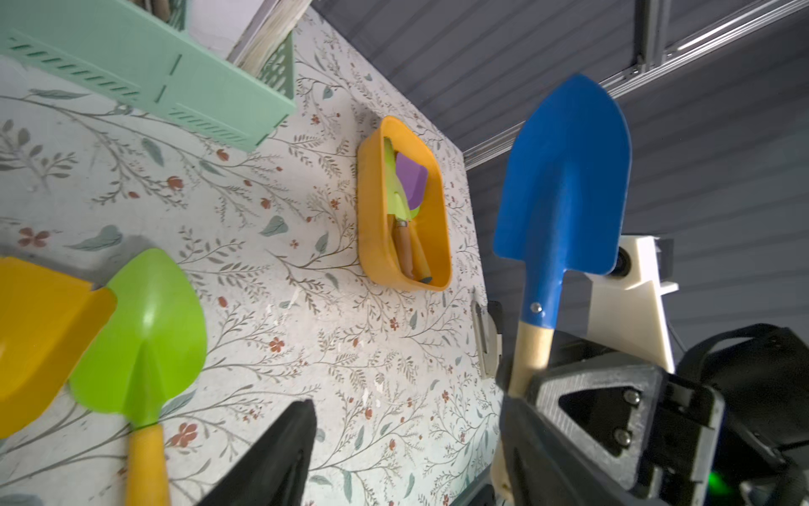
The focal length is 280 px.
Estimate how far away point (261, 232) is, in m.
0.286
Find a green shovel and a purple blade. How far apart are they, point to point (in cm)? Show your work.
Green shovel: at (143, 332), depth ≈ 20.0 cm
Purple blade: at (411, 179), depth ≈ 49.0 cm
Difference in the image plane ≈ 26.1 cm
Depth difference = 49.0 − 20.0 = 29.0 cm
Straight-line distance = √(difference in the image plane² + depth difference²) = √(26.1² + 29.0²) = 39.0 cm
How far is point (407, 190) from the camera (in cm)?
48.3
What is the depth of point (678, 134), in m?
0.587
